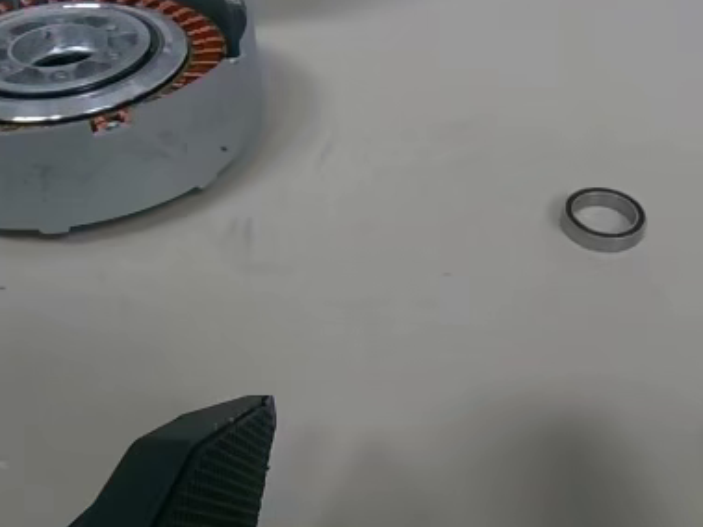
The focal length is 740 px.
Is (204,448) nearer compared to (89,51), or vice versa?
(204,448)

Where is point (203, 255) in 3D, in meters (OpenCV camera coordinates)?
(-0.036, -0.001, 0.184)

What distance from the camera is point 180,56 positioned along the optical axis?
19.9cm

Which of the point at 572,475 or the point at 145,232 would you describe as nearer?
the point at 572,475

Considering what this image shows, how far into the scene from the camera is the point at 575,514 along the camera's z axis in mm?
122

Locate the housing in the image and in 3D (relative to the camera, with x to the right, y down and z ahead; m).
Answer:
(52, 86), at (-0.072, -0.042, 0.191)

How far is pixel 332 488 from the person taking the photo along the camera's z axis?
13.0cm

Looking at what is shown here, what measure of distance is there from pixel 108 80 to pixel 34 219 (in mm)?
39

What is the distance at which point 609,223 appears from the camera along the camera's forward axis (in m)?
0.178

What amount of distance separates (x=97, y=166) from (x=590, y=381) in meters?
0.122

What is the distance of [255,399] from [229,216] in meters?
0.100

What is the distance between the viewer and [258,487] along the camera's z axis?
0.097m

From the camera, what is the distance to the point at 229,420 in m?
0.087

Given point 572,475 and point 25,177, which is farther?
point 25,177

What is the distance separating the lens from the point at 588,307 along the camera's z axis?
159 millimetres

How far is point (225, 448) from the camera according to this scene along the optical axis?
3.26 inches

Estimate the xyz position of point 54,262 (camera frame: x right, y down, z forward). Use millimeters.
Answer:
(-71, 0, 186)

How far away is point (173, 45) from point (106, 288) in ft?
0.224
